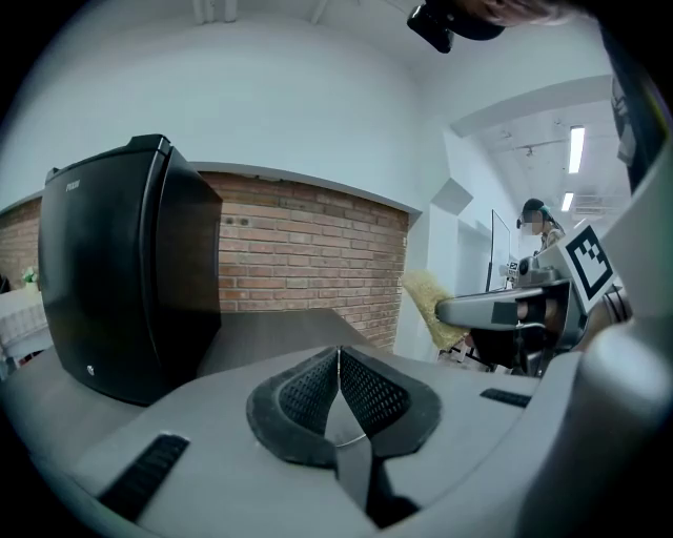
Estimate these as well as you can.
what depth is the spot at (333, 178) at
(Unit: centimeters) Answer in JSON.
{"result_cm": 71.0}
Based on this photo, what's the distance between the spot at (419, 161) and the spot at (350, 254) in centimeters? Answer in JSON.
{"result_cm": 89.0}
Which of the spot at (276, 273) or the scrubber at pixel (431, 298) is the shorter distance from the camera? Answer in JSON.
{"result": "scrubber at pixel (431, 298)"}
